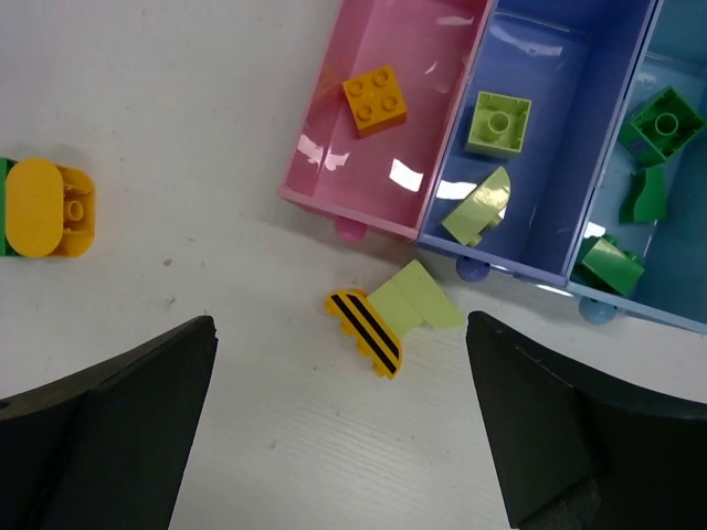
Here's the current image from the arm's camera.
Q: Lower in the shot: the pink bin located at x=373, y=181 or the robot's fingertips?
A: The robot's fingertips.
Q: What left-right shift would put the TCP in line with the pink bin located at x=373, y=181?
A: Right 1.8 cm.
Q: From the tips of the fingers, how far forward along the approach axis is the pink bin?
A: 14.6 cm.
